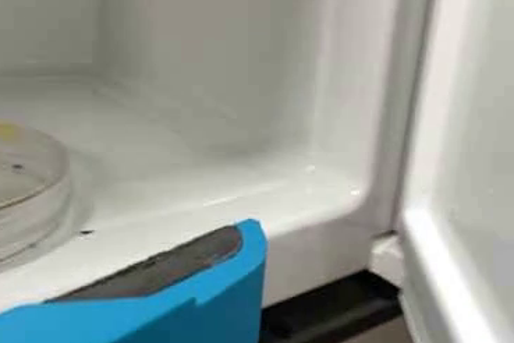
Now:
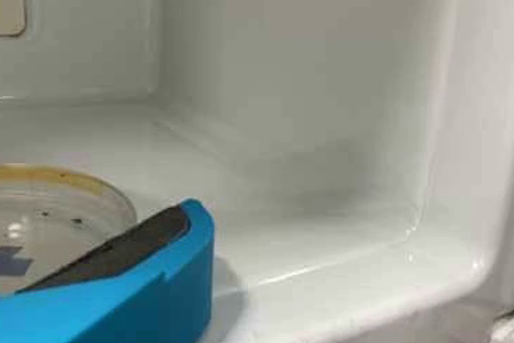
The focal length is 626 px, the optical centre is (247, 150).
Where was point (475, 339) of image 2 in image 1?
[357, 253]
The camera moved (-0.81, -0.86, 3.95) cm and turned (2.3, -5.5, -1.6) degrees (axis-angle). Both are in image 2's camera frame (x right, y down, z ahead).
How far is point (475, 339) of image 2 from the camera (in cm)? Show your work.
Same point in image 1: (357, 253)
Lens distortion: small
With the camera's turn undone = (357, 253) rotated by (-2.3, 5.5, 1.6) degrees = (418, 286)
Parallax in x = 418 - 475 = -57 px
Pixels from centre = 418 - 247 = 171 px
Depth = (focal length * move right - pixels from centre * move ahead) / parallax = (626 * (-0.81) - 171 * 3.95) / (-57) = (-507.06 - 675.45) / (-57) = -1182.51 / (-57) = 20.7 cm
